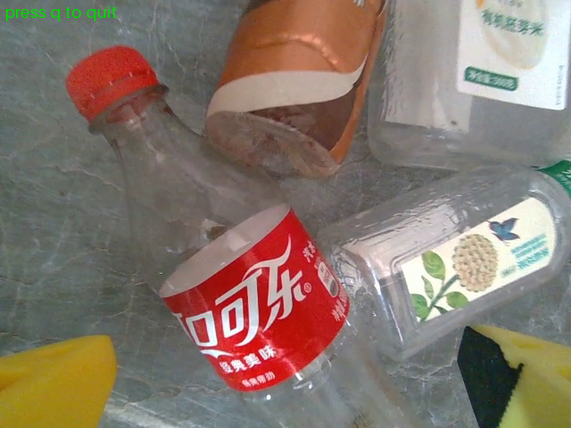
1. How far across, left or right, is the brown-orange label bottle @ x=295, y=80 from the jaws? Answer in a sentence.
Measured left/right from the fingertips, the brown-orange label bottle @ x=295, y=80 sits 3 mm to the right.
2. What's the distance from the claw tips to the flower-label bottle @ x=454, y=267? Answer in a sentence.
The distance separating the flower-label bottle @ x=454, y=267 from the fingertips is 82 mm.
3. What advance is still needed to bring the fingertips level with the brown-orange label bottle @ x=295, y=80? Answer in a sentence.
Depth-wise, along the approach, the brown-orange label bottle @ x=295, y=80 lies in front of the fingers by 52 mm.
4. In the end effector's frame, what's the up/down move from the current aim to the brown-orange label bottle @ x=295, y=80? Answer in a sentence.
The end-effector-frame vertical offset from the gripper line to the brown-orange label bottle @ x=295, y=80 comes out to 62 mm up.
